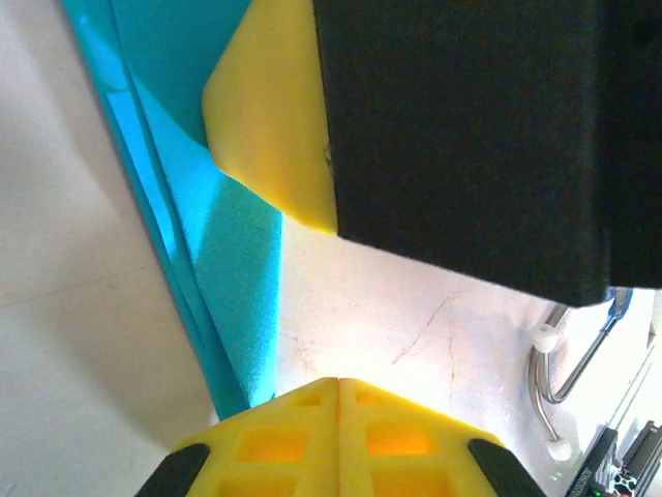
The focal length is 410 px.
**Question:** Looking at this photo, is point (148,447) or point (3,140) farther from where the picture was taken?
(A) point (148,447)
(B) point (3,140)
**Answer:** A

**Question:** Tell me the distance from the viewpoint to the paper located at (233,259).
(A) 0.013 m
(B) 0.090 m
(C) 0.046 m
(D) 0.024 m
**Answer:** B

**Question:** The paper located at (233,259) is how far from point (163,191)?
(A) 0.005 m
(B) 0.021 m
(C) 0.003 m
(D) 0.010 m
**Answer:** B

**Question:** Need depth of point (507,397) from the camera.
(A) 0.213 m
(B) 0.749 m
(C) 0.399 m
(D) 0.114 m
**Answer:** A

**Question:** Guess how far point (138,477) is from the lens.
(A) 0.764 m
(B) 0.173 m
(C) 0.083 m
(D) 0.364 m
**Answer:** C

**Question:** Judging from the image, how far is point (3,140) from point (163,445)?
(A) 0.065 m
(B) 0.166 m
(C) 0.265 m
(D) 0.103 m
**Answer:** A

